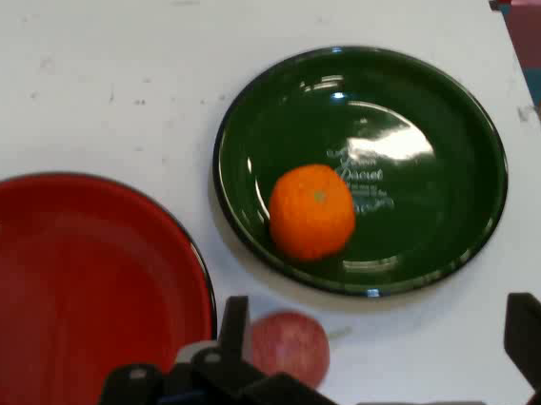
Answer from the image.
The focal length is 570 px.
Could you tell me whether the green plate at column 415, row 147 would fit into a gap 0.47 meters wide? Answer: Yes.
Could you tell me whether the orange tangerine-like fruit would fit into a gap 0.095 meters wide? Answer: Yes.
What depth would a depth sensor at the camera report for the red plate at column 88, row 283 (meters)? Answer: 0.423
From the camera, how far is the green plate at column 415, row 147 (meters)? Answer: 0.482
